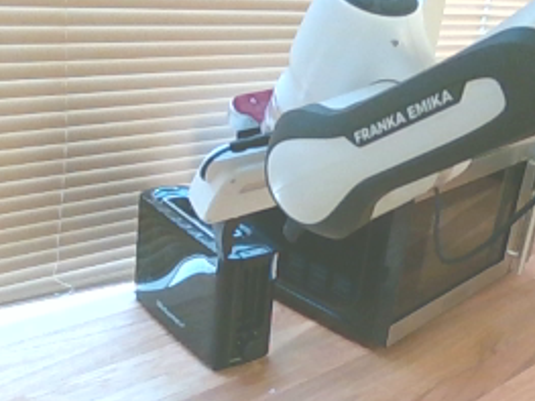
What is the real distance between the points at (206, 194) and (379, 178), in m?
0.239
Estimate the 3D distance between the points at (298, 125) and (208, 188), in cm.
17.8
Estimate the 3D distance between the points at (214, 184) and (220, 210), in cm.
3.7
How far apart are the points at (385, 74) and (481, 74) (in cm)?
17.2
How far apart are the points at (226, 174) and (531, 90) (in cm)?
32.8
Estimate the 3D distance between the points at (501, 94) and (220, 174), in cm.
31.5
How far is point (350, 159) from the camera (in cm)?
54.2
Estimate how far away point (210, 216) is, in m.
0.738
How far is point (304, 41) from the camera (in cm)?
63.8
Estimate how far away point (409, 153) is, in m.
0.514
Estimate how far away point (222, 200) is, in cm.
72.6
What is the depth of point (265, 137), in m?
0.711
